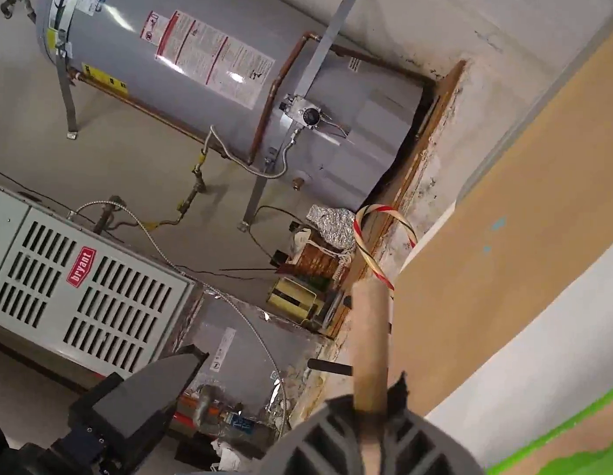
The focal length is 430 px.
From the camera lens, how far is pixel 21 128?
1998 millimetres

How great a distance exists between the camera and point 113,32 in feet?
5.063

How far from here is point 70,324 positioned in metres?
1.215

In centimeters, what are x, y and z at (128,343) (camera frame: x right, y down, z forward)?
(-52.1, 29.7, 123.5)

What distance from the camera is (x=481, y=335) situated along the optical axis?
0.890ft

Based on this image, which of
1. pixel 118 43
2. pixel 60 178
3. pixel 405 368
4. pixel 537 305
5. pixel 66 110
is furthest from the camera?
pixel 60 178

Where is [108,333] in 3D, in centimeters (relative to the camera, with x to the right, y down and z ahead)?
(-57.6, 26.7, 122.9)

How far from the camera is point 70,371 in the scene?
1.710 meters

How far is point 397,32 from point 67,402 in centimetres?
189.0

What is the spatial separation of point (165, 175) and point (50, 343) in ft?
3.328

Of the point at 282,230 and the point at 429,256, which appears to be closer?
the point at 429,256

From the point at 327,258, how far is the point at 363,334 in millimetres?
1552

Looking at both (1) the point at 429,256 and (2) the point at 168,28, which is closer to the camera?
(1) the point at 429,256

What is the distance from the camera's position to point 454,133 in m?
1.493

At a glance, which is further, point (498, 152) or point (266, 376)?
point (266, 376)

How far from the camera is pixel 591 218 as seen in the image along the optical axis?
22.7 cm

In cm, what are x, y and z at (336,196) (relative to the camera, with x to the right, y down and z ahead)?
(11.5, -17.3, 174.5)

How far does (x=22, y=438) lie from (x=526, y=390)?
1.450 meters

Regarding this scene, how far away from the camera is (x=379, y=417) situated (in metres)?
0.111

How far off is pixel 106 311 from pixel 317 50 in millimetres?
1083

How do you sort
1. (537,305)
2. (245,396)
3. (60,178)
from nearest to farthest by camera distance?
(537,305) < (245,396) < (60,178)

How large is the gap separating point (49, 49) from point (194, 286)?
113.6 cm

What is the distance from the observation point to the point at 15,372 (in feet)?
5.196
